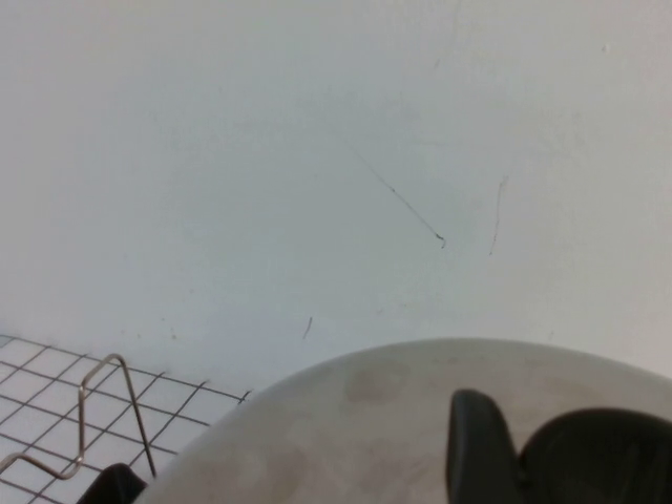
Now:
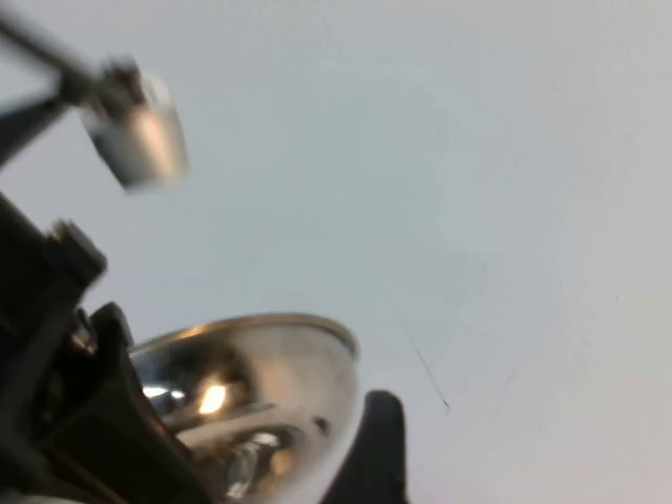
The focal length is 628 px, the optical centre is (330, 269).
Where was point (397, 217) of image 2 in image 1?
[319, 34]
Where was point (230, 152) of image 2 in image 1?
[101, 17]
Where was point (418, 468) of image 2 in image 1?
[424, 311]
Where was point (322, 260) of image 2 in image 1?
[252, 116]
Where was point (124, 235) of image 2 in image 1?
[29, 157]
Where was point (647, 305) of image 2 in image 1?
[639, 45]
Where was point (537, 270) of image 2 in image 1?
[499, 45]
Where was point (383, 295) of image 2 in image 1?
[332, 135]
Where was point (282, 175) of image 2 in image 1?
[171, 26]
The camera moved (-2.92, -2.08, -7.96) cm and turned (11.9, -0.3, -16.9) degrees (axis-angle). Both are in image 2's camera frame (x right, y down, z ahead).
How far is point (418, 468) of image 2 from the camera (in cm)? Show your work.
Same point in image 1: (424, 311)
Lens distortion: small
Corrected for the turn = (424, 311) rotated by (-11.9, 0.3, 16.9) degrees = (395, 472)
Disparity in x = 395 − 418 = -23 px
Pixels from centre = 395 − 330 = 65 px
Depth = (focal length × move right − pixels from centre × move ahead) ÷ disparity = (628 × (-2.92) − 65 × (-7.96)) ÷ (-23) = (-1833.76 − (-517.4)) ÷ (-23) = -1316.36 ÷ (-23) = 57.2 cm
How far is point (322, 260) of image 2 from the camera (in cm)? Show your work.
Same point in image 1: (252, 116)
Lens distortion: small
Corrected for the turn = (252, 116) rotated by (-11.9, 0.3, 16.9) degrees = (285, 233)
Disparity in x = 285 − 322 = -37 px
Pixels from centre = 285 − 330 = -45 px
Depth = (focal length × move right − pixels from centre × move ahead) ÷ disparity = (628 × (-2.92) − (-45) × (-7.96)) ÷ (-37) = (-1833.76 − 358.2) ÷ (-37) = -2191.96 ÷ (-37) = 59.2 cm
